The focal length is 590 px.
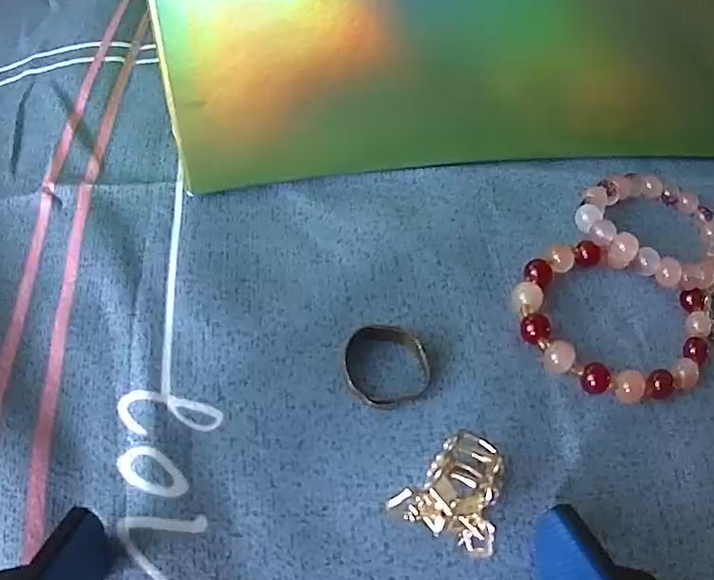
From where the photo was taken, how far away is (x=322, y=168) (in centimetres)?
17.3

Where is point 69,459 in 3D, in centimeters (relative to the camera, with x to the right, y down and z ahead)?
(-6.6, 3.8, 11.9)

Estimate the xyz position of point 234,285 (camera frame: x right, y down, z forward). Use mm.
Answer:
(-32, -2, 152)

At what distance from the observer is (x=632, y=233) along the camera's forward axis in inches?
6.87

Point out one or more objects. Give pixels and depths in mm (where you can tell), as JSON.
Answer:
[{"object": "dark metal ring", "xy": [387, 364]}, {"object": "paler pink bead bracelet", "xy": [649, 223]}, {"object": "green box", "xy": [469, 82], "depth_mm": 158}, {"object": "red-and-pink bead bracelet", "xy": [613, 328]}]

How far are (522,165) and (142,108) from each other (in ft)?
0.456

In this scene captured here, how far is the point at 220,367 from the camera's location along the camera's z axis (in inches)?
5.39

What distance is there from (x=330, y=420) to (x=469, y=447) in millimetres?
33

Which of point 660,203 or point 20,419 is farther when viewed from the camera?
point 660,203

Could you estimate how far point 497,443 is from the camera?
12.9cm

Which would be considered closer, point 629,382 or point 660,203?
point 629,382

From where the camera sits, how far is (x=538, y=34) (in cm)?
14.7

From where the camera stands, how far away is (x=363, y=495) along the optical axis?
0.120 meters

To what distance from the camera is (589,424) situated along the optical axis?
133 mm

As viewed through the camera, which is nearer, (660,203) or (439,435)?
(439,435)

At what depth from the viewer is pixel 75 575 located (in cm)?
8.9

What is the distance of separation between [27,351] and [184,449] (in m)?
0.054

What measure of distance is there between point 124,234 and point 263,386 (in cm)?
6.8
